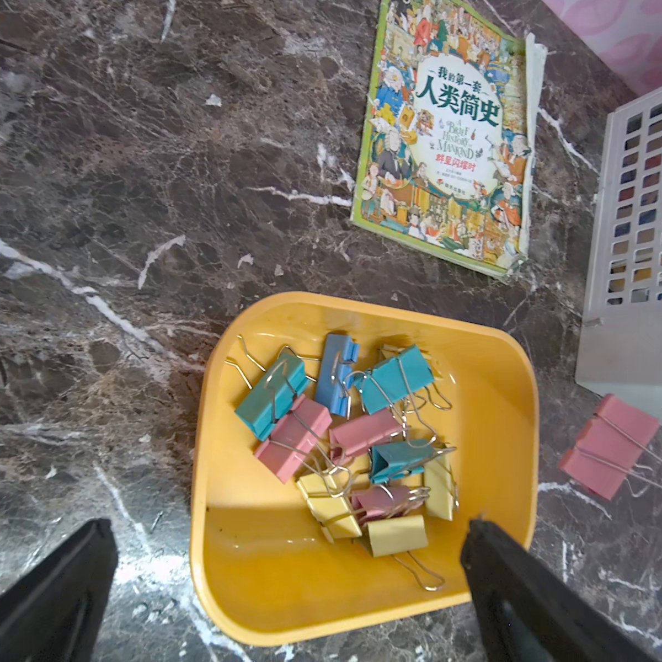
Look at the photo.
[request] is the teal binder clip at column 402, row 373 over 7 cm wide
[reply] No
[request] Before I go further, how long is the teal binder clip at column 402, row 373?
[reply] 5.4 cm
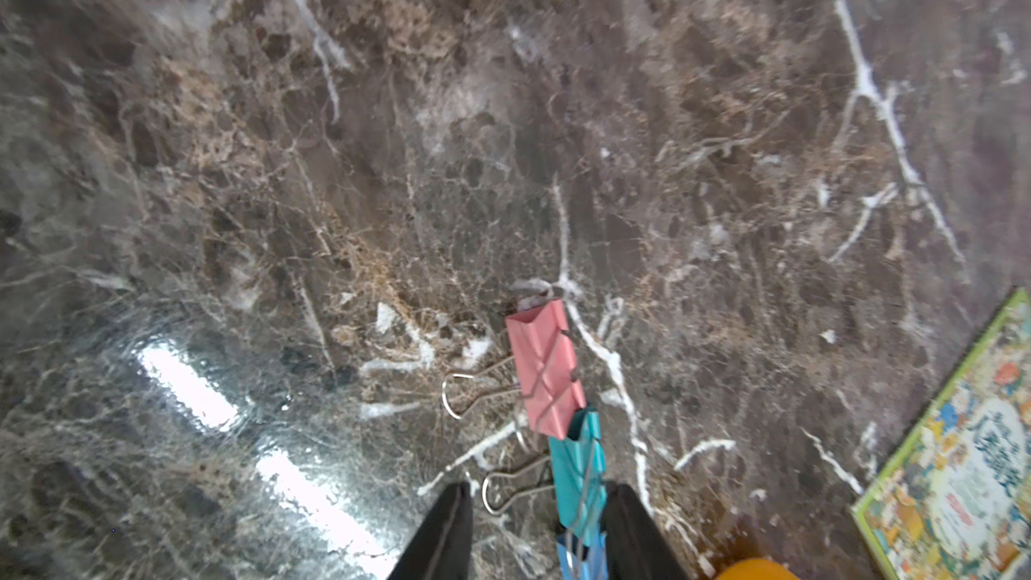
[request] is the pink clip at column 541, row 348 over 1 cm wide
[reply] Yes
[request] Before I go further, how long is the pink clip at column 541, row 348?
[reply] 5.3 cm
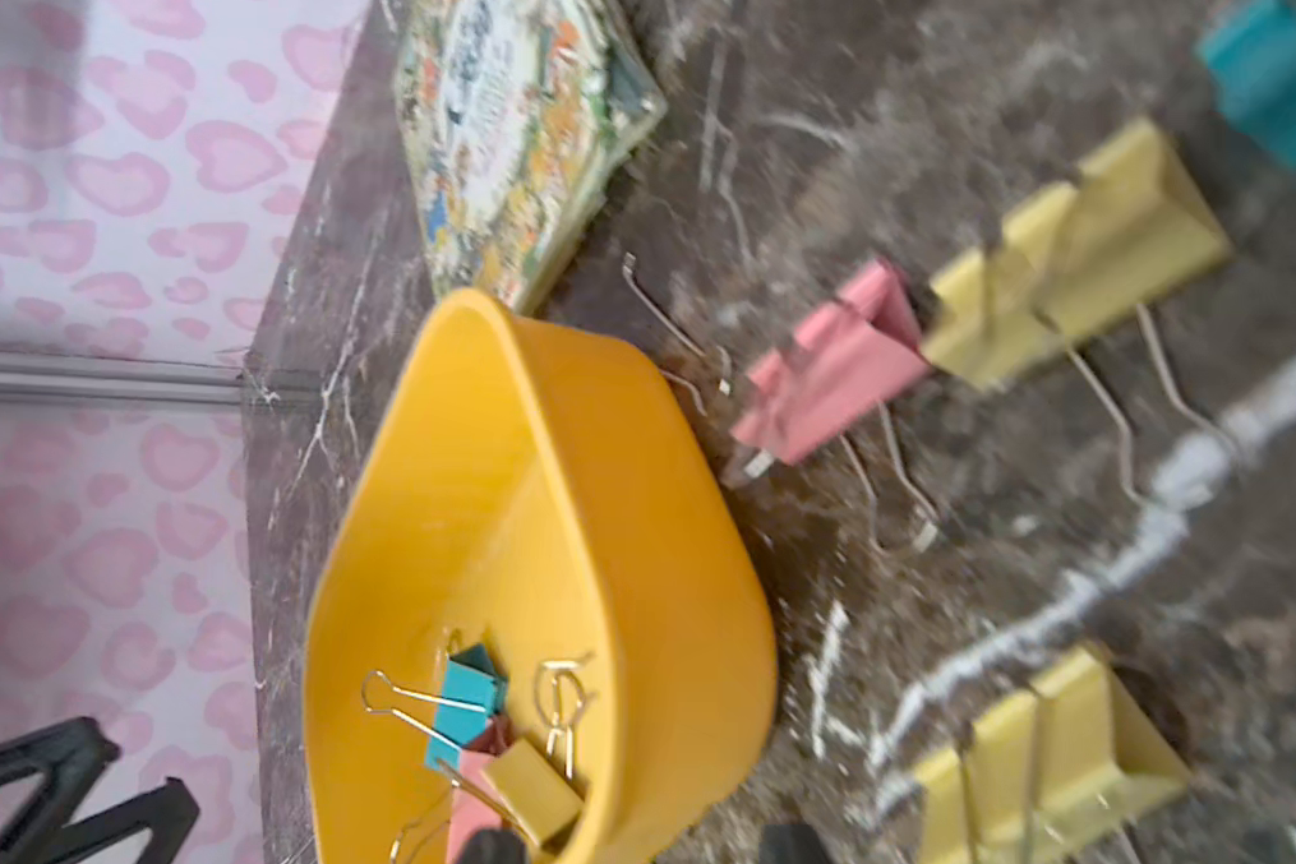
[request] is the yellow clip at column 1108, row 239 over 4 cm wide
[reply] No
